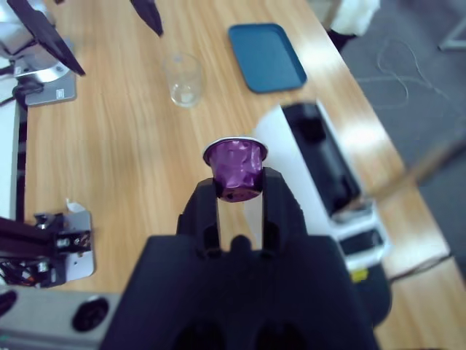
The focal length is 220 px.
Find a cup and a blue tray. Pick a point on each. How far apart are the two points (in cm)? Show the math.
Cup: pixel (182, 67), depth ≈ 53.6 cm
Blue tray: pixel (269, 63), depth ≈ 57.9 cm
Gap across the image ≈ 22.5 cm
Depth gap = 57.9 - 53.6 = 4.3 cm
Straight-line distance = sqrt(gap across the image^2 + depth gap^2) = sqrt(22.5^2 + 4.3^2) = 22.9 cm
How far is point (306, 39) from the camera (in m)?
0.636
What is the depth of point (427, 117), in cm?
169.3
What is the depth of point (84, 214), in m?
0.380
